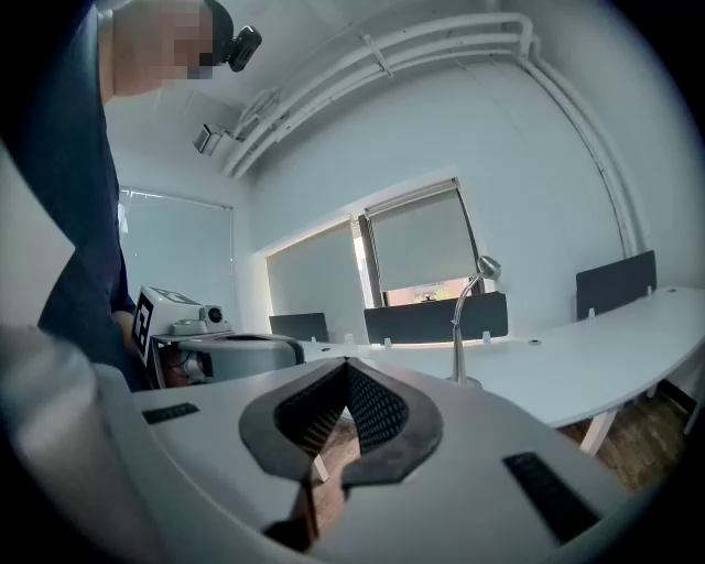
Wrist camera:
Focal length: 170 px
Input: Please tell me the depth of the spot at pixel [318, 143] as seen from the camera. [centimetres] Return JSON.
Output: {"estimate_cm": 136}
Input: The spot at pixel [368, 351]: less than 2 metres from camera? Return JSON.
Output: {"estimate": true}
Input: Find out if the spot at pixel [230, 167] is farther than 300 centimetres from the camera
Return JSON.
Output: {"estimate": false}
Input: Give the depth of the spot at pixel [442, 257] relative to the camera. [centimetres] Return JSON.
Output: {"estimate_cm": 107}
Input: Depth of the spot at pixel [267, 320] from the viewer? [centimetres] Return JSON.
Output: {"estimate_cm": 197}
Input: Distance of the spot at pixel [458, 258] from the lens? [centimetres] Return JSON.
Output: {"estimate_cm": 102}
